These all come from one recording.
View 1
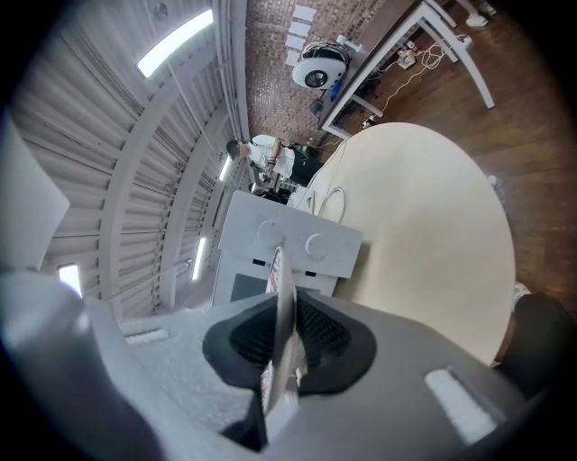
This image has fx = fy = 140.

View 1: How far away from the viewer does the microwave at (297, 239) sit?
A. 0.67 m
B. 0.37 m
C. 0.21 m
C. 0.21 m
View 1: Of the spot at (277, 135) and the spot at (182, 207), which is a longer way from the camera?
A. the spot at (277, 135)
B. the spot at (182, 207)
A. the spot at (277, 135)
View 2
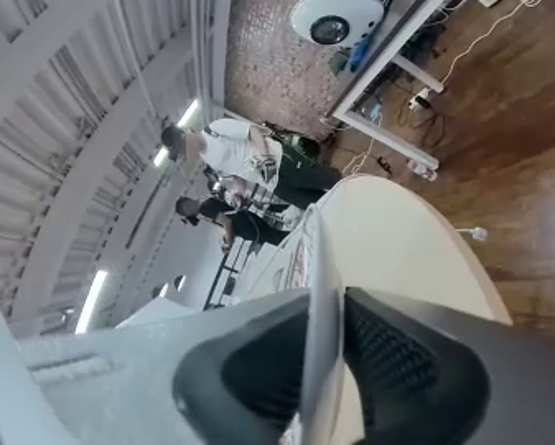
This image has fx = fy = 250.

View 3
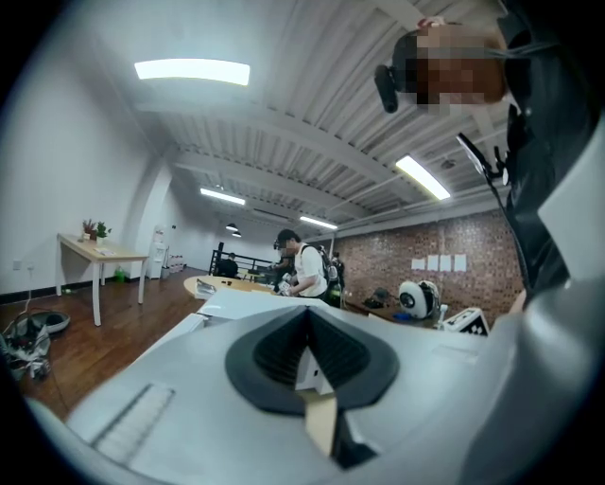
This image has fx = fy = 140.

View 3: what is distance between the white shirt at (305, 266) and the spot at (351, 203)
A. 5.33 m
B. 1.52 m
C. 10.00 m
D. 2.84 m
D. 2.84 m
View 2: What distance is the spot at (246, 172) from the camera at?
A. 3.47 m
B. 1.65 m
B. 1.65 m
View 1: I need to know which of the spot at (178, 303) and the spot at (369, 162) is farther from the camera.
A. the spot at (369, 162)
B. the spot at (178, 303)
B. the spot at (178, 303)
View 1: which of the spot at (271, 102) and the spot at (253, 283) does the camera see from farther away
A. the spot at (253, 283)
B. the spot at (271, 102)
B. the spot at (271, 102)
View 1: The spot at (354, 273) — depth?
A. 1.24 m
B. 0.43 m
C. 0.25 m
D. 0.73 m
C. 0.25 m
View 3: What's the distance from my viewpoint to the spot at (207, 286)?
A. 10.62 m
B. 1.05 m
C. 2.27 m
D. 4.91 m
B. 1.05 m
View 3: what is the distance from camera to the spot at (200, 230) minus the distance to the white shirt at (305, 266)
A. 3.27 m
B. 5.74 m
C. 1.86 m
A. 3.27 m
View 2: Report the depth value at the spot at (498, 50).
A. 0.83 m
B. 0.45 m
A. 0.83 m
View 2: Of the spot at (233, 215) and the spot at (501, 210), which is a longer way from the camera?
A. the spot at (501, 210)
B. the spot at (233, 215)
B. the spot at (233, 215)
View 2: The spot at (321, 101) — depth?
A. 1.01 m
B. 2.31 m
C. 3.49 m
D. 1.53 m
C. 3.49 m
